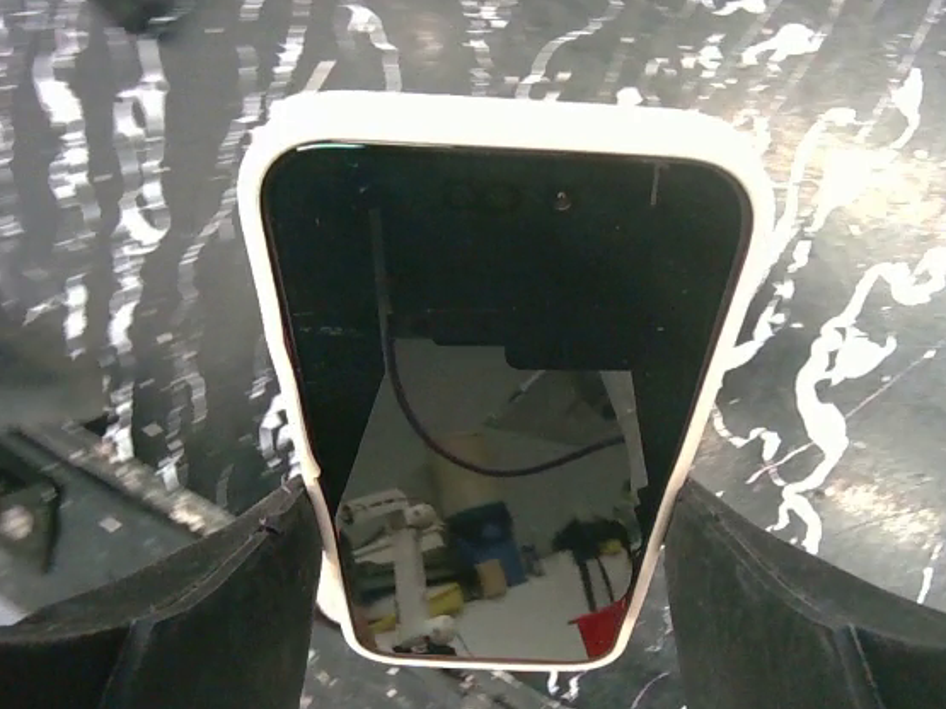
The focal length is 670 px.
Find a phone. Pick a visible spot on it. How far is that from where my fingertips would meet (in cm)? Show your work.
Where the fingertips would meet: pixel (498, 491), depth ≈ 14.9 cm
Phone: pixel (507, 285), depth ≈ 10.1 cm
Ahead = object depth - fingertip depth = 10.1 - 14.9 = -4.8 cm
Right of the fingertips ≈ 0.2 cm
Down from the fingertips ≈ -3.7 cm
Total distance = √(ahead² + right² + down²) = √((-4.8)² + 0.2² + (-3.7)²) = 6.1 cm
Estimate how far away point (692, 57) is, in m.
0.233
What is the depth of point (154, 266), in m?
0.338
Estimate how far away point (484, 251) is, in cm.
9.7
